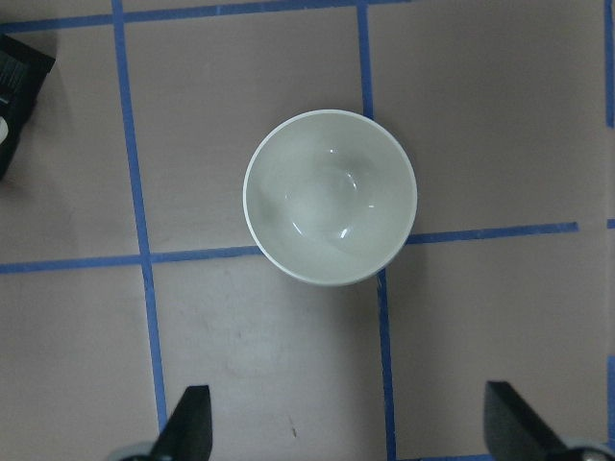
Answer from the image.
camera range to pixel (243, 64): 439mm.
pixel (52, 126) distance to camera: 442mm.
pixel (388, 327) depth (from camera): 468mm.
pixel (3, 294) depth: 458mm.
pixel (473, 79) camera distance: 443mm.
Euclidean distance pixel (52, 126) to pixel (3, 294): 181mm.
